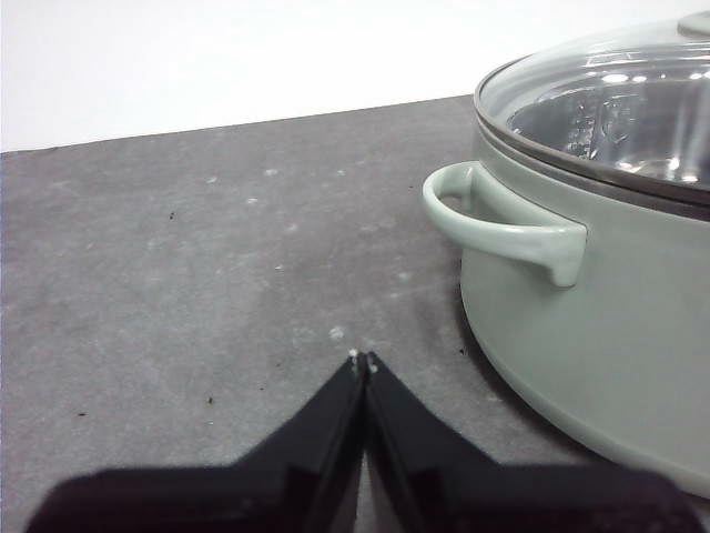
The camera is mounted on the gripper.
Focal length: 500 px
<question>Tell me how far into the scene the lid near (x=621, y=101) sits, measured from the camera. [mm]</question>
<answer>Its depth is about 320 millimeters.</answer>
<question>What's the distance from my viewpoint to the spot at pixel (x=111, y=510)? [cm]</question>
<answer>Around 5.2 centimeters.</answer>
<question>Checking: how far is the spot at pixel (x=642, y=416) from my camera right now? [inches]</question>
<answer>Estimated at 7.6 inches.</answer>
